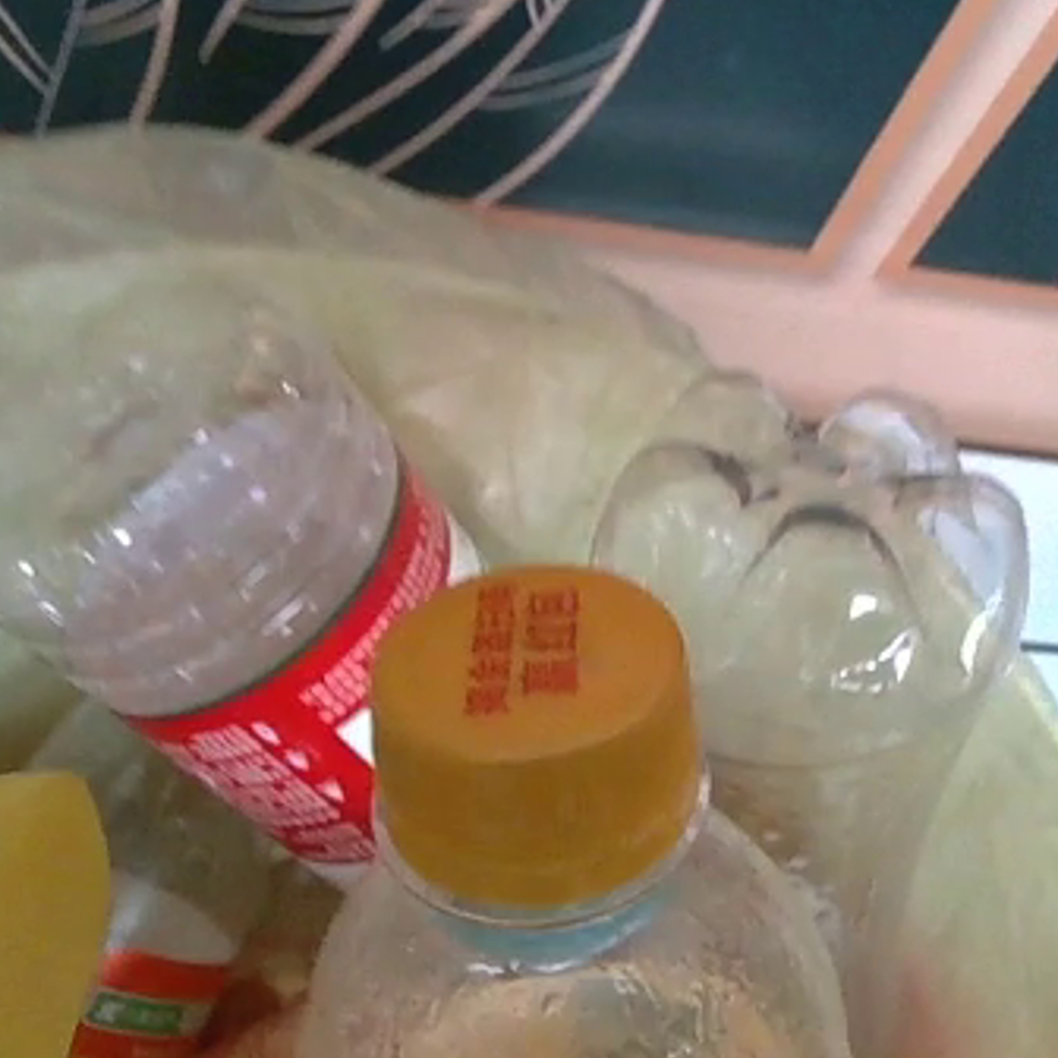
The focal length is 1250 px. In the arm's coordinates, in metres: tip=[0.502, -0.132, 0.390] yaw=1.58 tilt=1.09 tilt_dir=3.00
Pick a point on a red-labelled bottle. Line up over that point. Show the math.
Red-labelled bottle: at (266, 628)
Where the gripper would land: (536, 930)
Error right in the picture: about -0.031 m
Error up in the picture: about 0.048 m
Picture right, in the arm's axes = (cos(yaw), sin(yaw)) = (cos(1.58), sin(1.58)) = (-0.009, 1.000)
Picture up, in the arm's axes = (-sin(yaw), cos(yaw)) = (-1.000, -0.009)
Move = error right * picture right + error up * picture up = -0.031 * (-0.009, 1.000) + 0.048 * (-1.000, -0.009) = (-0.048, -0.031) m
Target = tip + move = (0.502, -0.132) + (-0.048, -0.031) = (0.454, -0.163) m
Length of the move = sqrt((-0.048)^2 + (-0.031)^2) = 0.057 m
Lined up already (within 0.02 m)? 0.057 >= 0.02, so no
